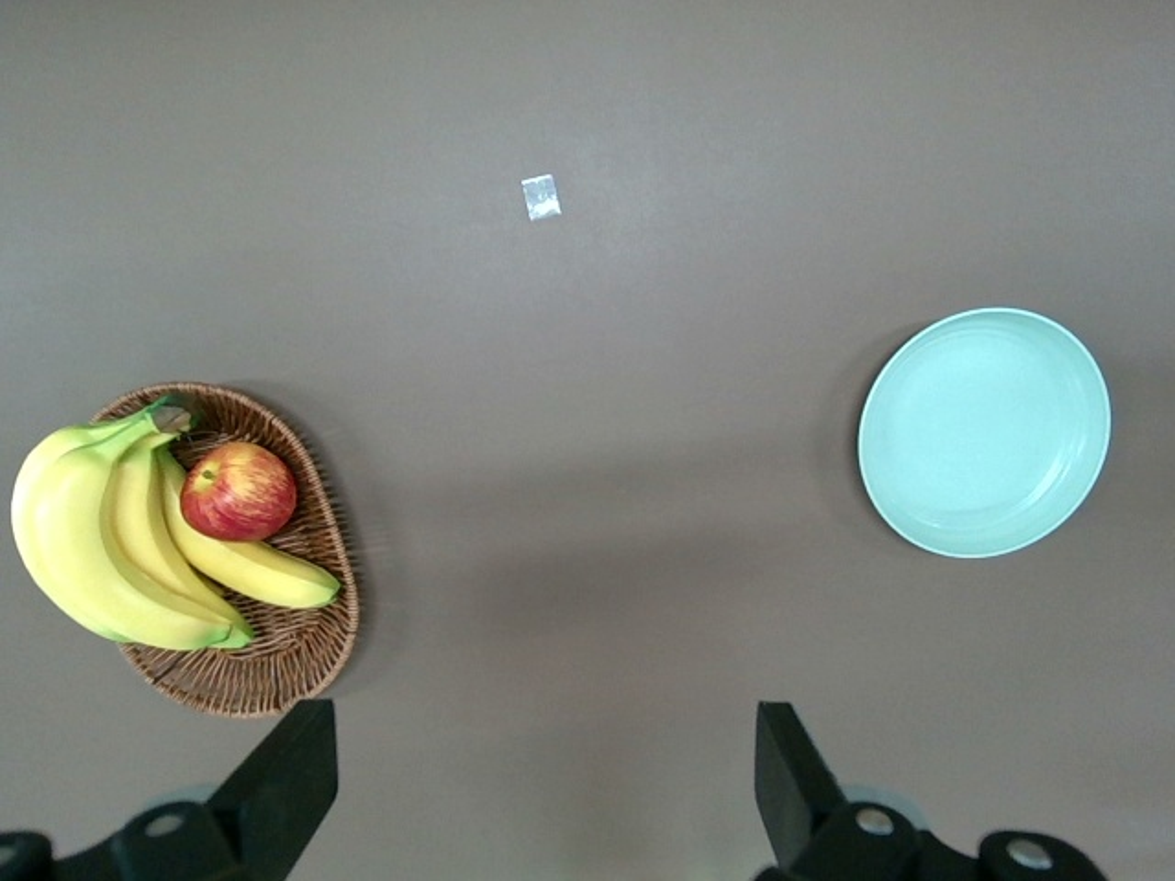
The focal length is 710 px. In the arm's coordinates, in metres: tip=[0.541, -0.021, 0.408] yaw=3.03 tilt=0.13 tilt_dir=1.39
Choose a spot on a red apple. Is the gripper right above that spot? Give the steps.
Red apple: at (239, 496)
Spot straight below the gripper: (584, 416)
Gap right in the picture ≈ -0.247 m
Gap up in the picture ≈ -0.042 m
Picture right, in the arm's axes = (cos(yaw), sin(yaw)) = (cos(3.03), sin(3.03)) = (-0.994, 0.111)
Picture up, in the arm's axes = (-sin(yaw), cos(yaw)) = (-0.111, -0.994)
Move = gap right · picture right + gap up · picture up = -0.247 · (-0.994, 0.111) + (-0.042) · (-0.111, -0.994) = (0.250, 0.014) m
Target = tip + move = (0.541, -0.021) + (0.250, 0.014) = (0.791, -0.007) m
Length of the move = √(0.250² + 0.014²) = 0.250 m
Lined up (within 0.02 m)? 0.250 ≥ 0.02, so no
